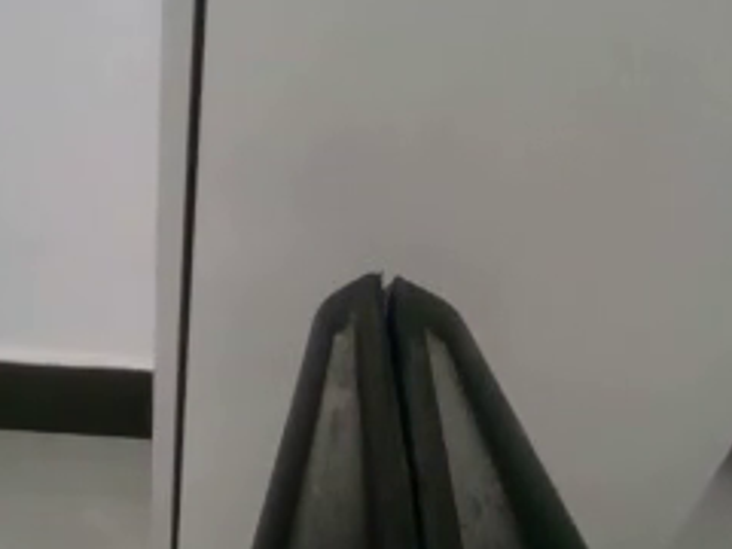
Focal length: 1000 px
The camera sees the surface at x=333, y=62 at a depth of 0.310 m.
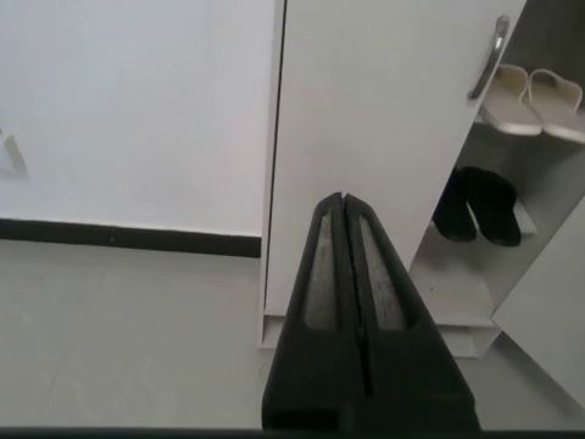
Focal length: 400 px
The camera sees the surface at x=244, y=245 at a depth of 1.061 m.
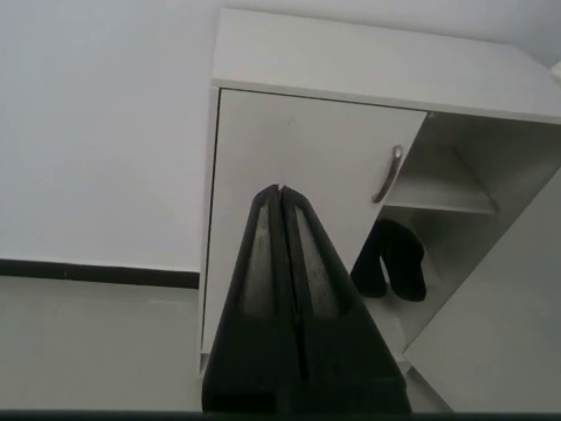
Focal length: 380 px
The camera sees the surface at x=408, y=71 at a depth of 0.533 m.
